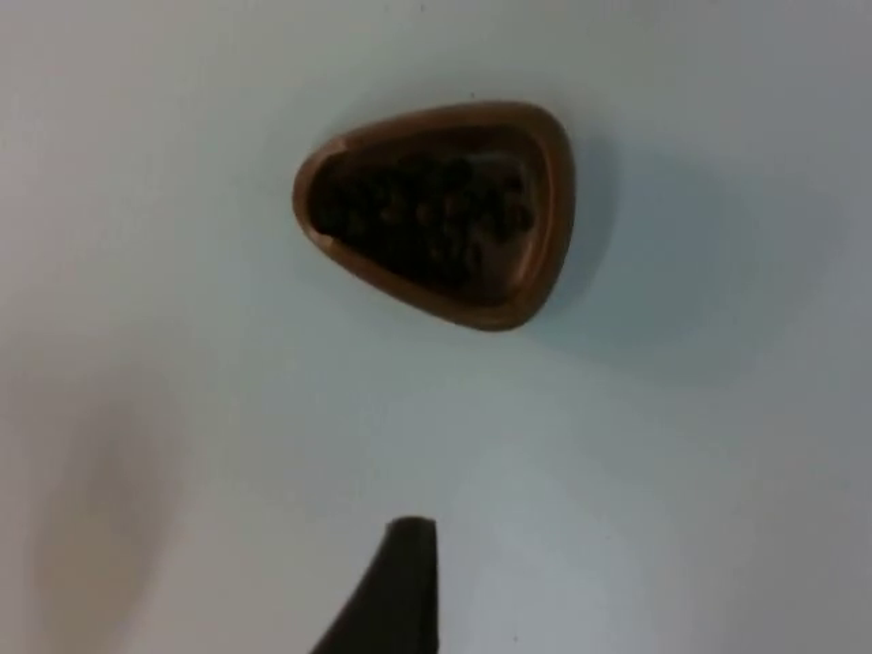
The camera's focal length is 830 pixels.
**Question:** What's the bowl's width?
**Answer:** Approx. 0.096 meters.

